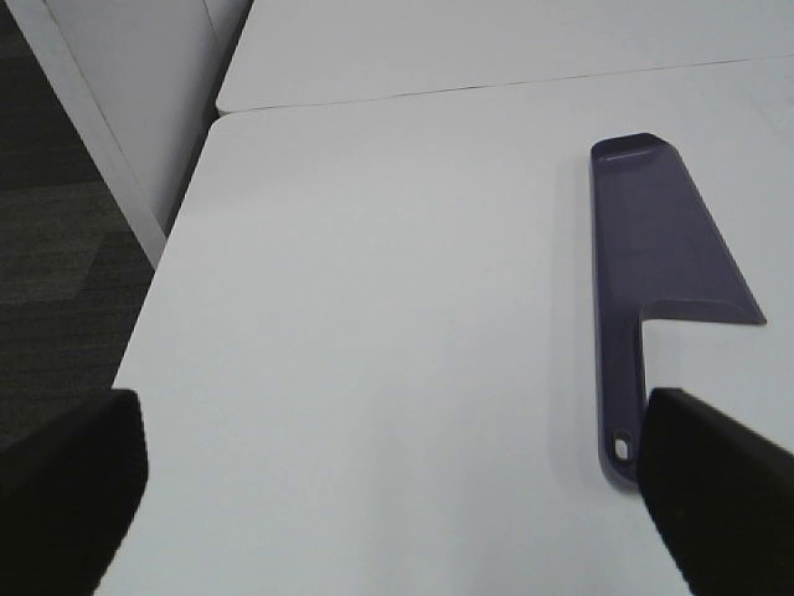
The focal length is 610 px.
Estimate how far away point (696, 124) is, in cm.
59.0
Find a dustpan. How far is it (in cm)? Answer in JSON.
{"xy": [665, 248], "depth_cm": 49.1}
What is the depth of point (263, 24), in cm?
83.3
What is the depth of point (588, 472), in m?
0.378
